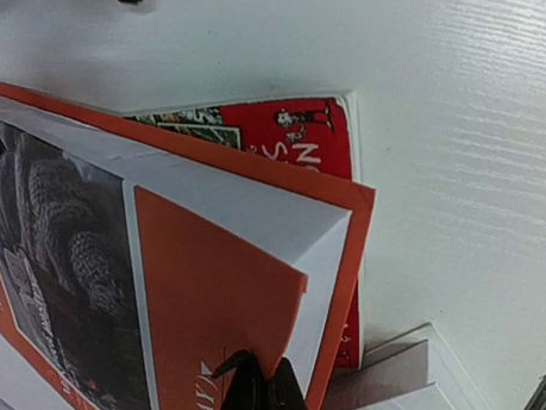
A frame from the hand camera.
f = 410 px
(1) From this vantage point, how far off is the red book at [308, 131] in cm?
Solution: 14.6
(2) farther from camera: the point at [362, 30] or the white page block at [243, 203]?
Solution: point at [362, 30]
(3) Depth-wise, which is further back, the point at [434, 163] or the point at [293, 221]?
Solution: point at [434, 163]
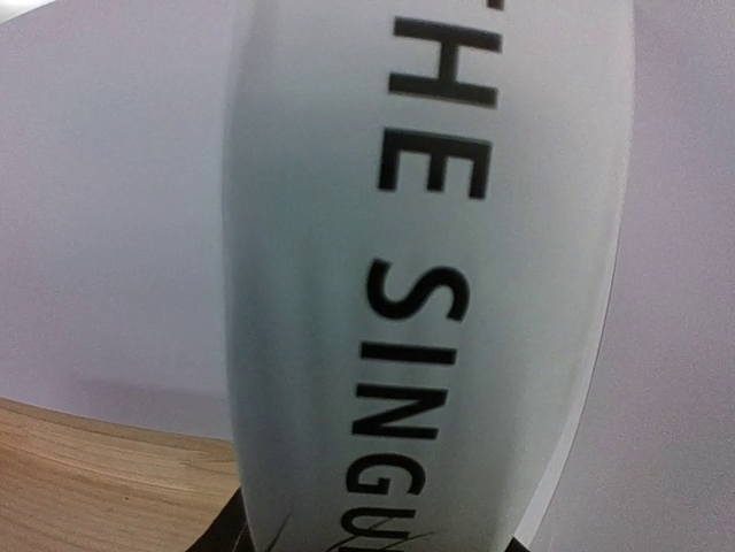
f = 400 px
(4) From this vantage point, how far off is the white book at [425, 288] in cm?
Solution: 4.8
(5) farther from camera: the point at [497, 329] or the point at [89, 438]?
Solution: point at [89, 438]
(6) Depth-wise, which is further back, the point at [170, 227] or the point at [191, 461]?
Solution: point at [170, 227]
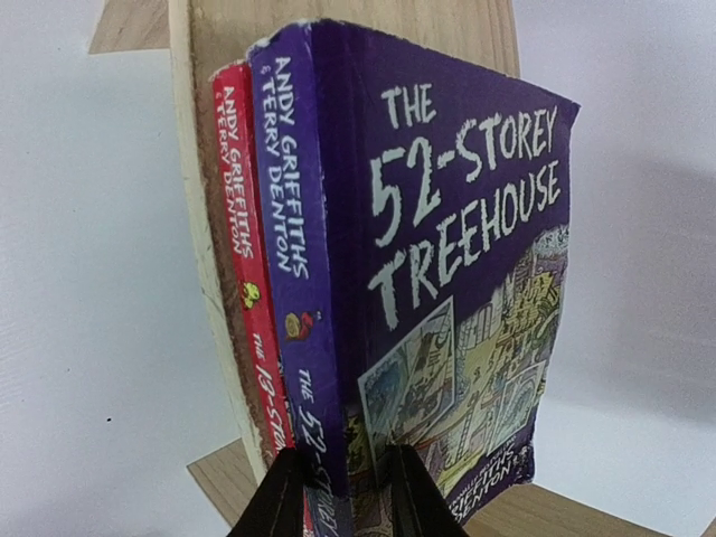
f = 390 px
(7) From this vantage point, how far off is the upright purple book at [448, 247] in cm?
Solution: 9.1
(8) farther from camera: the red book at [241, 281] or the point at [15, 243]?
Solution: point at [15, 243]
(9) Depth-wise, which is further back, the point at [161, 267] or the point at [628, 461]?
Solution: point at [628, 461]
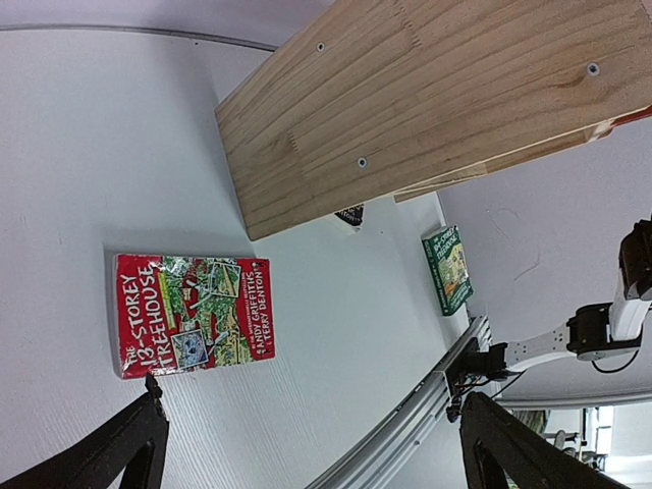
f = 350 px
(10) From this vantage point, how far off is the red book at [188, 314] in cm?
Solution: 36.2
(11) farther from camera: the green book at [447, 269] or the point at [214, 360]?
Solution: green book at [447, 269]
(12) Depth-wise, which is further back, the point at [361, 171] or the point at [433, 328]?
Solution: point at [433, 328]
